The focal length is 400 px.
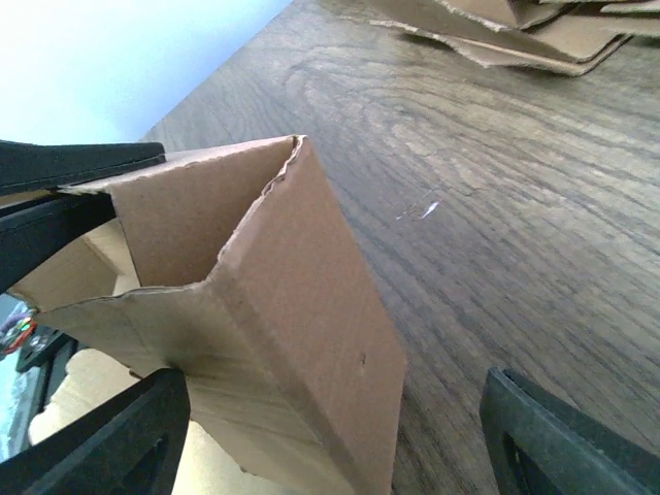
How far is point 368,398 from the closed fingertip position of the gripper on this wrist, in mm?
31

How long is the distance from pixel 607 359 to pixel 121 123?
701 millimetres

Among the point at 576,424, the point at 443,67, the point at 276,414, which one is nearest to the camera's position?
the point at 576,424

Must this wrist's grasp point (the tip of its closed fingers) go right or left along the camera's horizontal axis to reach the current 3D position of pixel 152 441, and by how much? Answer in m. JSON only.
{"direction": "left", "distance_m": 0.039}

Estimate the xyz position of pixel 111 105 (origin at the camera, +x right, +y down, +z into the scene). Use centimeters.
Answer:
(-33.6, -22.0, 61.9)

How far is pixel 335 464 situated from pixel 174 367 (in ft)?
0.166

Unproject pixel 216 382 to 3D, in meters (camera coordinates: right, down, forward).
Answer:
(-0.026, 0.032, 0.094)

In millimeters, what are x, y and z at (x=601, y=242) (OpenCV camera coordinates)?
(104, -2, 151)

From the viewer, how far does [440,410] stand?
14.9 centimetres

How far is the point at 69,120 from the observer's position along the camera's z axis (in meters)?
0.610

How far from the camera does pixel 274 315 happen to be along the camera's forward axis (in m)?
0.083

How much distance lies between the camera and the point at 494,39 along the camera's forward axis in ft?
0.626

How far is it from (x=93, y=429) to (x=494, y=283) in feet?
0.486

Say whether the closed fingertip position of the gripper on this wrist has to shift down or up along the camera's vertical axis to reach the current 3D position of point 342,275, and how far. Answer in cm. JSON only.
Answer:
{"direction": "up", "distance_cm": 2.6}

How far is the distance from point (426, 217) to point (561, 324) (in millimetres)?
84

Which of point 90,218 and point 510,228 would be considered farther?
point 510,228

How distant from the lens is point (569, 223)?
16.3 centimetres

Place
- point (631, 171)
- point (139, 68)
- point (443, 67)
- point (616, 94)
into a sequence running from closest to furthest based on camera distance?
point (631, 171), point (616, 94), point (443, 67), point (139, 68)

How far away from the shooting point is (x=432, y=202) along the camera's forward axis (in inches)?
8.28

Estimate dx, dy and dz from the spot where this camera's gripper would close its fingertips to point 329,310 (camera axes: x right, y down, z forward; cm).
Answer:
(-0.1, -1.8, 1.1)

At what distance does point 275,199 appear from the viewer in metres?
0.089

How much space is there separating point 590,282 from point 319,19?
1.465 feet

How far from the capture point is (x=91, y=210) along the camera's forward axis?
105 millimetres

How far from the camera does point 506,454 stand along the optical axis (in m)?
0.088

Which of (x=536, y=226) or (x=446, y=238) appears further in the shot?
(x=446, y=238)

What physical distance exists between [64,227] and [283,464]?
3.74 inches

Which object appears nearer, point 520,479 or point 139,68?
point 520,479
